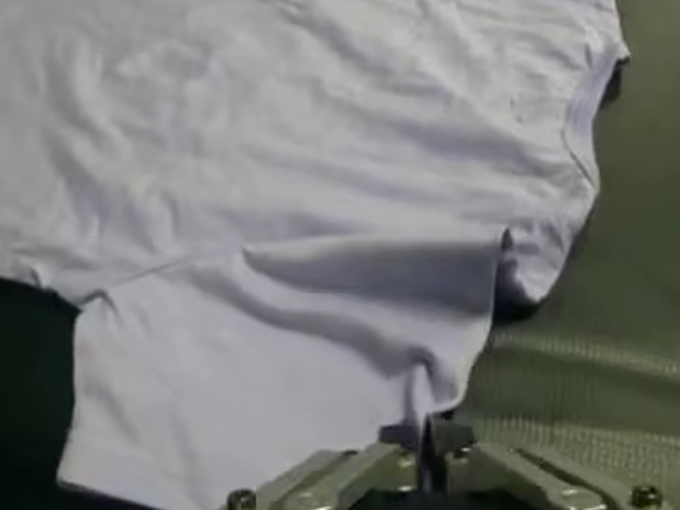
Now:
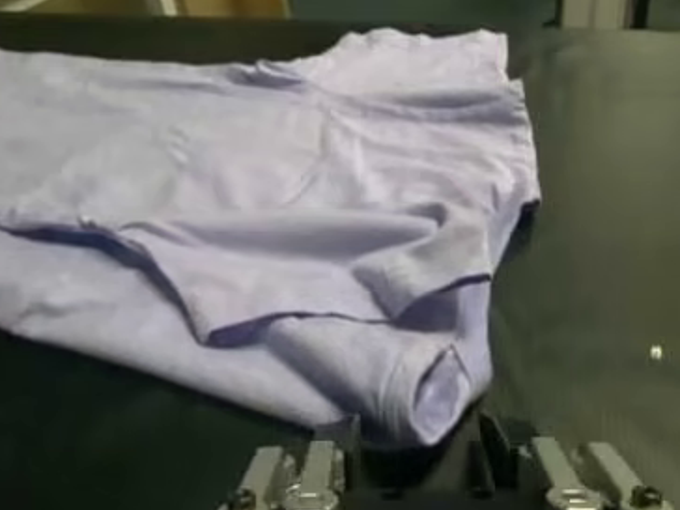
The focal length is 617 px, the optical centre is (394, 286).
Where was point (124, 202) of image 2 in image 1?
[243, 53]
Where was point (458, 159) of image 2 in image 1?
[550, 23]
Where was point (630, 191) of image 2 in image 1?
out of view
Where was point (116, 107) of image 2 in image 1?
out of view
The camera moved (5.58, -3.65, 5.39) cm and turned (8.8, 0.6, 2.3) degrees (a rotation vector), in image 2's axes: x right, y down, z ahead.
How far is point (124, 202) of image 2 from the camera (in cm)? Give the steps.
Same point in image 1: (243, 53)
Lens distortion: small
Corrected for the turn = (243, 53) rotated by (-8.8, -0.6, -2.3) degrees = (236, 162)
Parallax in x = 236 − 124 = 112 px
Pixels from centre = 236 − 394 = -158 px
Depth = (focal length × move right − pixels from centre × move ahead) / parallax = (617 × 5.58 − (-158) × 5.39) / 112 = (3442.86 − (-851.62)) / 112 = 4294.48 / 112 = 38.3 cm
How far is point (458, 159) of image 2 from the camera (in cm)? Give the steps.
Same point in image 1: (550, 23)
Lens distortion: small
Corrected for the turn = (550, 23) rotated by (-8.8, -0.6, -2.3) degrees = (527, 124)
Parallax in x = 527 − 458 = 69 px
Pixels from centre = 527 − 394 = 133 px
Depth = (focal length × move right − pixels from centre × move ahead) / parallax = (617 × 5.58 − 133 × 5.39) / 69 = (3442.86 − 716.87) / 69 = 2725.99 / 69 = 39.5 cm
